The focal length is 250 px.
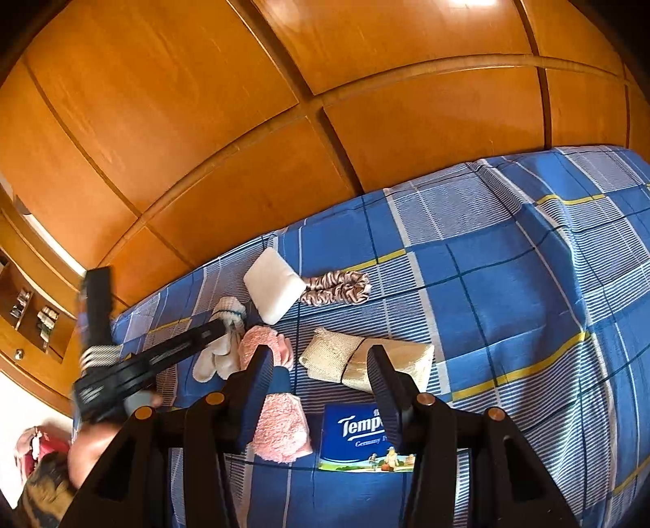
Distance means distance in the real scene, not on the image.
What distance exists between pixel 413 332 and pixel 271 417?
137mm

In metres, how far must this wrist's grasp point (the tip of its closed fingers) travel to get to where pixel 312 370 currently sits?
0.079

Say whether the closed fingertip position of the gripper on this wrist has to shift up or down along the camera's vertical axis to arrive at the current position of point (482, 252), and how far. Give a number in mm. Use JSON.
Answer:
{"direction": "up", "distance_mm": 69}

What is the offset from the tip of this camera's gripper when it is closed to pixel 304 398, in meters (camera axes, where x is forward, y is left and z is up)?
(0.077, 0.014, -0.065)

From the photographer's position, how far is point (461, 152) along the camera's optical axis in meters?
0.298

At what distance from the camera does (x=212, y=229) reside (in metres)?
0.424

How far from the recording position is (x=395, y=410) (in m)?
0.075

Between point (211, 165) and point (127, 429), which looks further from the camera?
point (211, 165)

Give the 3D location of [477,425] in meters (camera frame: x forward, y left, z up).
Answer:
(0.066, -0.057, -0.051)

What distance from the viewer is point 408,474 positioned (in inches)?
5.15

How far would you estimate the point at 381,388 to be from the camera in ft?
0.306

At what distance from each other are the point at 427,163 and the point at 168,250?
0.514m

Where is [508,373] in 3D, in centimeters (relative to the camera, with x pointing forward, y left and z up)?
(14.1, -14.3, -6.7)

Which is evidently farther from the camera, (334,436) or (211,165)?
(211,165)

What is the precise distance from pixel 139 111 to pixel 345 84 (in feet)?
0.998

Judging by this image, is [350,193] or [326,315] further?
[350,193]

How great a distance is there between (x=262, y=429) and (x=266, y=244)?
0.907ft

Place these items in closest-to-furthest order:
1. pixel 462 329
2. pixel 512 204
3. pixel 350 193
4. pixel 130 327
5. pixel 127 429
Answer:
pixel 127 429
pixel 462 329
pixel 512 204
pixel 350 193
pixel 130 327

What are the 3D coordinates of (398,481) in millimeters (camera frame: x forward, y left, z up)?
(130, -56, -140)

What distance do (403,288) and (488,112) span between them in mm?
306

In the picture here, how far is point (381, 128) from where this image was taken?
287mm

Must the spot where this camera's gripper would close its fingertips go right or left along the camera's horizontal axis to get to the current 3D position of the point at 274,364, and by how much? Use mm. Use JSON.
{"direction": "left", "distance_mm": 40}

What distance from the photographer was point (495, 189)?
0.239 m

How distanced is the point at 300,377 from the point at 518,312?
0.676 ft

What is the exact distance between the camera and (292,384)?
0.722ft

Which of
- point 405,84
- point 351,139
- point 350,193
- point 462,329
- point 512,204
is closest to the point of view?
point 462,329

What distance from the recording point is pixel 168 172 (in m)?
0.326
